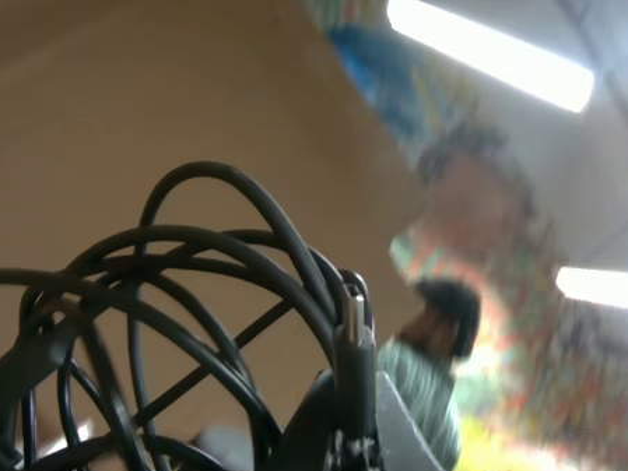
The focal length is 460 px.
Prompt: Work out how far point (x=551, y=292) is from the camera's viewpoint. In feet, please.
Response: 9.0

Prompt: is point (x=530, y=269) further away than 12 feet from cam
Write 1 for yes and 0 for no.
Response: 0

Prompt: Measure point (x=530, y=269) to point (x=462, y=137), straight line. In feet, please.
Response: 3.0

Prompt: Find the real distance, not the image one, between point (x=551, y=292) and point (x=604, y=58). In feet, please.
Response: 4.6

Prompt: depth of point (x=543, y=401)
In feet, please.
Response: 9.0

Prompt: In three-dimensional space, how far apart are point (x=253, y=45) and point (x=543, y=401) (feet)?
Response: 9.2

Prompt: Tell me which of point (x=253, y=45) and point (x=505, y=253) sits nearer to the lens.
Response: point (x=253, y=45)

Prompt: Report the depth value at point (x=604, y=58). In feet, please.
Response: 7.0

